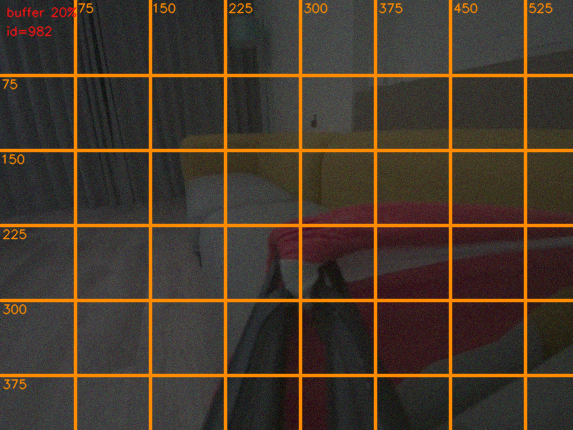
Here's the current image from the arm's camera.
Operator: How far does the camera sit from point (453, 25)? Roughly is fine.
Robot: 1.3 m
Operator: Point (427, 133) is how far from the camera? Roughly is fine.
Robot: 0.9 m
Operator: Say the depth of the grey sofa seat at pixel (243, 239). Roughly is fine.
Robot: 0.9 m
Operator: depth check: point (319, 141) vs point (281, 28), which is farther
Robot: Point (281, 28)
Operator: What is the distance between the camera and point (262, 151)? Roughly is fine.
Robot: 2.4 m
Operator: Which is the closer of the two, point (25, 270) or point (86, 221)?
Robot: Point (25, 270)
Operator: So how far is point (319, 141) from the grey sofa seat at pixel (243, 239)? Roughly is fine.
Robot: 0.8 m
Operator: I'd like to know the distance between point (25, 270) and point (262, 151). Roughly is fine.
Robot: 1.7 m
